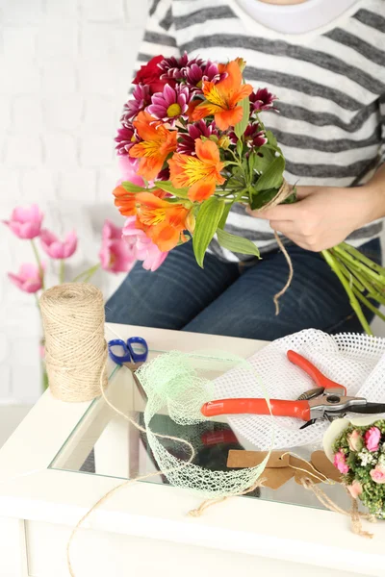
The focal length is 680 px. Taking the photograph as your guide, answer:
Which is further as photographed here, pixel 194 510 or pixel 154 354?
pixel 154 354

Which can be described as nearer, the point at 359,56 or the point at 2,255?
the point at 359,56

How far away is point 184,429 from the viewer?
0.64 meters

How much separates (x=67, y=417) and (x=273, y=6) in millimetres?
656

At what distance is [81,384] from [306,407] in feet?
0.72

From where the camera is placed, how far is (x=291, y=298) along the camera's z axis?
3.25 feet

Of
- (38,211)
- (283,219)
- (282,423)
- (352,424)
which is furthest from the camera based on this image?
(38,211)

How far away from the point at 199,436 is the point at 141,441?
5cm

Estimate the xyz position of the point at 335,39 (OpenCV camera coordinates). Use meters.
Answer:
(0.20, -0.35, 0.97)

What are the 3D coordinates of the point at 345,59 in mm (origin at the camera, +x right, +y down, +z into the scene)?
(219, -329, 978)

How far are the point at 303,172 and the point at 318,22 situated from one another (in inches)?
8.3

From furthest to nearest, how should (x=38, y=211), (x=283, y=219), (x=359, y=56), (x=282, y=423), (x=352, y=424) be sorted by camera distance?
(x=38, y=211)
(x=359, y=56)
(x=283, y=219)
(x=282, y=423)
(x=352, y=424)

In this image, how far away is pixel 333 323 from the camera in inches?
39.9

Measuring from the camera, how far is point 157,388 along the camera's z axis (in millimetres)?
652

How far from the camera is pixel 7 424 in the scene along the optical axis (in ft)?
5.49

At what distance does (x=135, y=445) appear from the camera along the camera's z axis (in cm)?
62

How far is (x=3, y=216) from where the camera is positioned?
5.10 ft

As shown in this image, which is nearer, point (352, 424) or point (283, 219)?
point (352, 424)

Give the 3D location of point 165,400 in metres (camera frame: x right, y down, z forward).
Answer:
(-0.03, 0.11, 0.65)

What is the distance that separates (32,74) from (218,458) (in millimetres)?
1095

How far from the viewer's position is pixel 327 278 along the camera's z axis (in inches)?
40.5

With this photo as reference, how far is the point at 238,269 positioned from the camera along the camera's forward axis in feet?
3.64

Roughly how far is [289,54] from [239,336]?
1.36 ft
